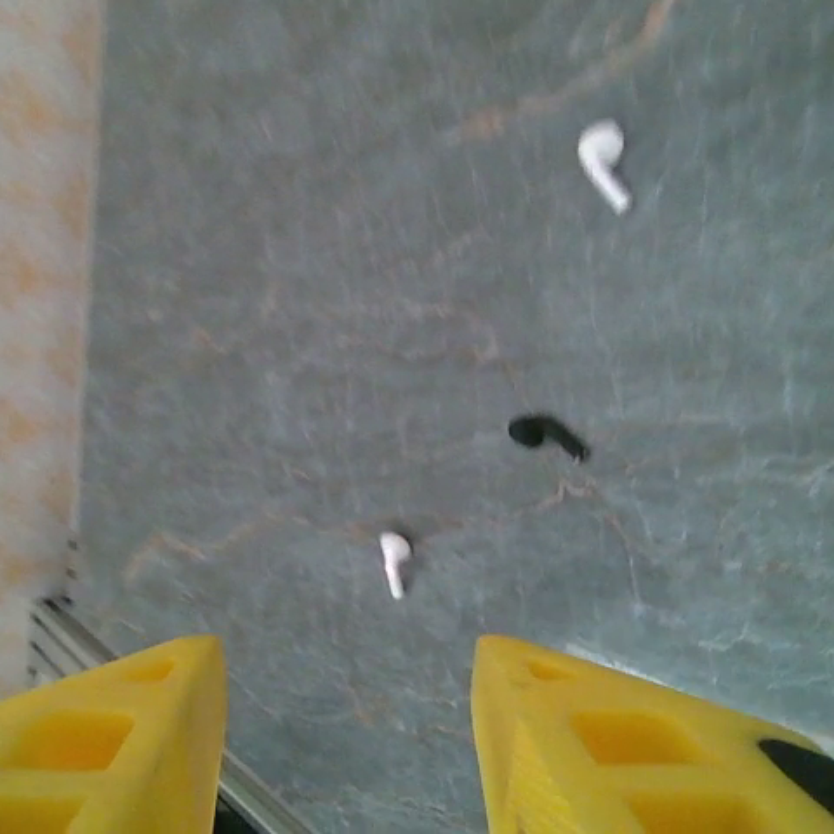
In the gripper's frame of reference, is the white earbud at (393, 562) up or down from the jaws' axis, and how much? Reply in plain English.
The gripper's vertical error to the white earbud at (393, 562), expressed in its own frame, is 5.5 inches down.
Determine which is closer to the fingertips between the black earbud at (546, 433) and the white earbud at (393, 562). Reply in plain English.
The black earbud is nearer.
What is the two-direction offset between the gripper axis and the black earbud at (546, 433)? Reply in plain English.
Go 3.2 inches to the right and 2.3 inches down.
